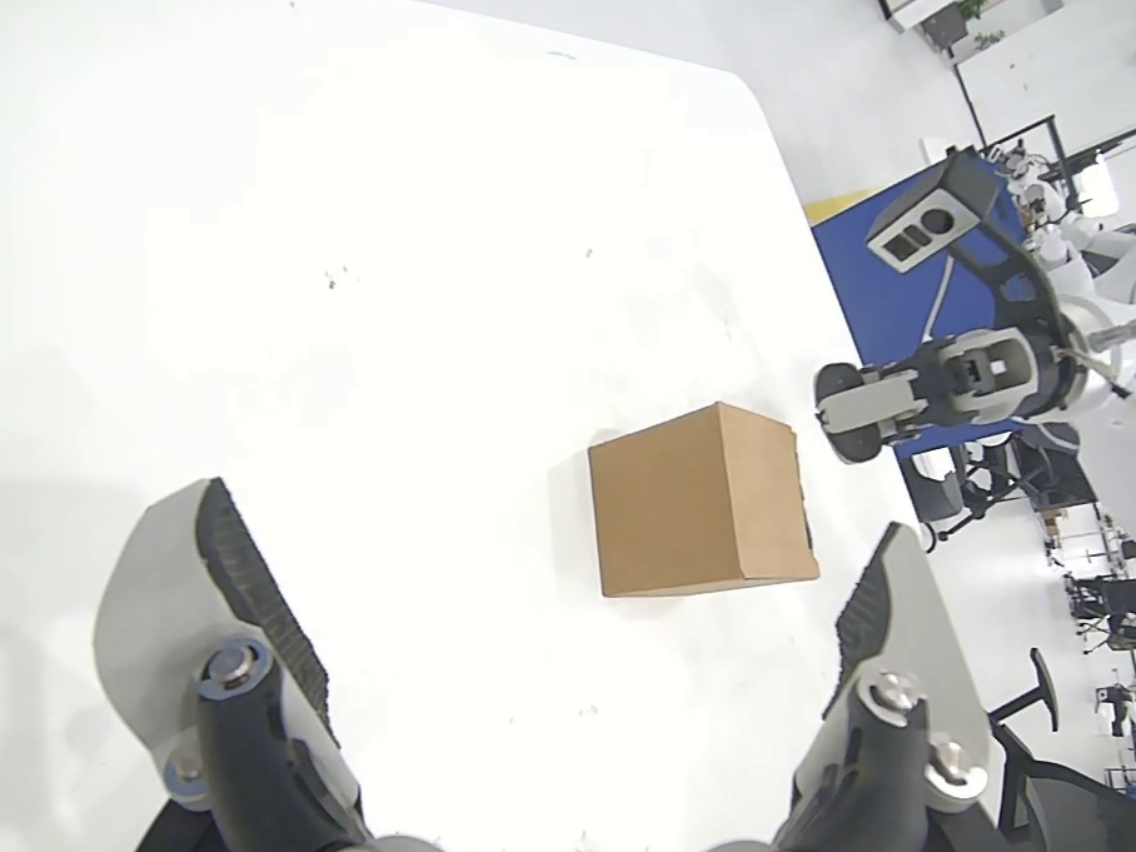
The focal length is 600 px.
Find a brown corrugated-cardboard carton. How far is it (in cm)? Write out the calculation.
Position in the image: (696, 499)
Edge pixels: (595, 512), (799, 487)
Size in pixels = √((799 − 595)² + (512 − 487)²) = 206 px
Physical size ≈ 10.3 cm
Distance from the camera = focal length × physical size ÷ size in pixels = 600 × 10.3 ÷ 206 = 30.0 cm
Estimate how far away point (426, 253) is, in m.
0.273
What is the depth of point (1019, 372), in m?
0.322
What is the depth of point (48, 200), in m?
0.170
